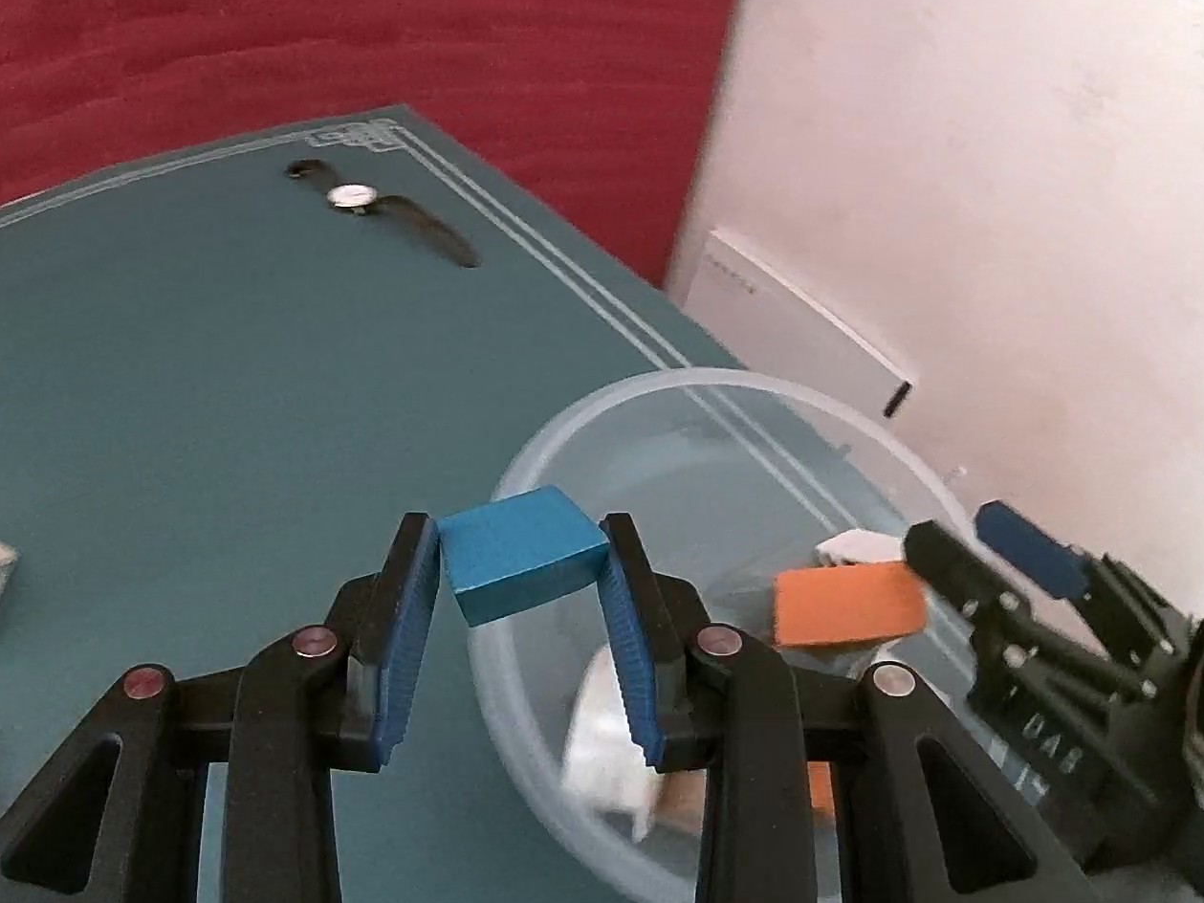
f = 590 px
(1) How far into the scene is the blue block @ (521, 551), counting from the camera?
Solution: ~4 in.
